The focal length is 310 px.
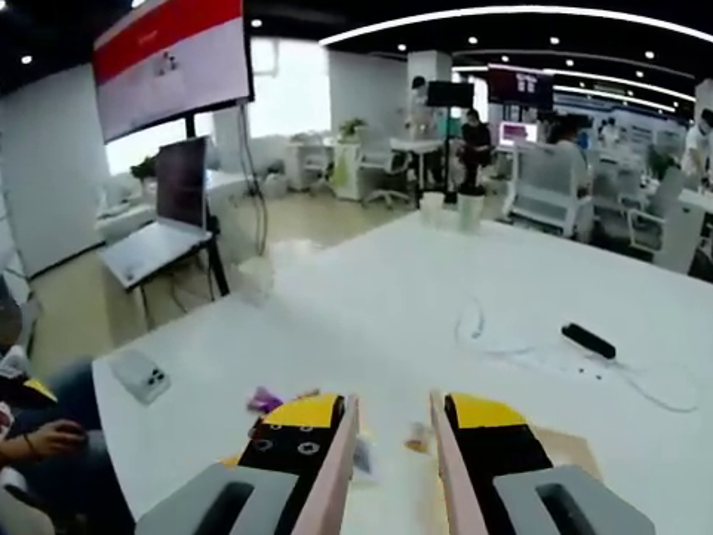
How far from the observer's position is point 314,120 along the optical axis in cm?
494.9

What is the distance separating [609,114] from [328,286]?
5649mm

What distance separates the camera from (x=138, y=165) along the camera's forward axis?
2045 millimetres

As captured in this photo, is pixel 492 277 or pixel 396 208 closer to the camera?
pixel 492 277

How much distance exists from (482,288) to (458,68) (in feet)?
21.635

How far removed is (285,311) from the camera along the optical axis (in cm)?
61.1

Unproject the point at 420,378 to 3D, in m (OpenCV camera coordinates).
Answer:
(0.090, 0.164, 0.434)

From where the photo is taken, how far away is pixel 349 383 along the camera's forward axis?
438mm

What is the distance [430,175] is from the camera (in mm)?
4007

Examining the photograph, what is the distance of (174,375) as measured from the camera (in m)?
0.451

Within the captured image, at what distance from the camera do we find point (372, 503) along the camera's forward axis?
0.887ft

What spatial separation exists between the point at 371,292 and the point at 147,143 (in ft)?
13.459

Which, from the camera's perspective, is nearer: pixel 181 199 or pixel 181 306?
pixel 181 199

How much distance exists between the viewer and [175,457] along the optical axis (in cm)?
31.1

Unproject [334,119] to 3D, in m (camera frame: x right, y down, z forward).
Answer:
(-0.450, -2.623, 5.151)

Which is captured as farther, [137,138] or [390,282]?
[137,138]

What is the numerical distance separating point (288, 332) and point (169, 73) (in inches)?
24.88

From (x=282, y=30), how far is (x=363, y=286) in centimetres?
513.8

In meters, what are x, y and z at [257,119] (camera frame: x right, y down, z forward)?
(-1.609, -2.265, 4.343)

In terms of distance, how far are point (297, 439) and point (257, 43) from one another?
5.393 metres

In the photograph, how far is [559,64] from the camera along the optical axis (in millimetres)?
4002

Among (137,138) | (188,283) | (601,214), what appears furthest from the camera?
(137,138)

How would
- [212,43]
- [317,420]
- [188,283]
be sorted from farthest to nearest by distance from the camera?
[188,283]
[212,43]
[317,420]
